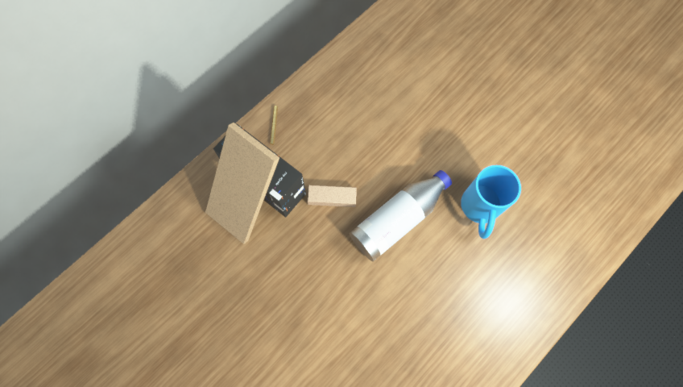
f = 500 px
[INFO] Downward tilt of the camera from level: 73 degrees
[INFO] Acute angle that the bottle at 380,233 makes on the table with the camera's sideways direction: 40 degrees
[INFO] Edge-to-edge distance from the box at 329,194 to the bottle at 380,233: 3.2 centimeters
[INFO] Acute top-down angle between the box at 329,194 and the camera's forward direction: 88 degrees
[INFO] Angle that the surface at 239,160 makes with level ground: 57 degrees
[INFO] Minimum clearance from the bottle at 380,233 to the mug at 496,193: 2.6 centimeters
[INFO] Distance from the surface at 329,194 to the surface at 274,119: 17.0 centimeters
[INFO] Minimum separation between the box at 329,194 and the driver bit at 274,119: 9.9 centimeters
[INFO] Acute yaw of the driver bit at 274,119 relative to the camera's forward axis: 2 degrees
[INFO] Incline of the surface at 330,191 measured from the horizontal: 0 degrees
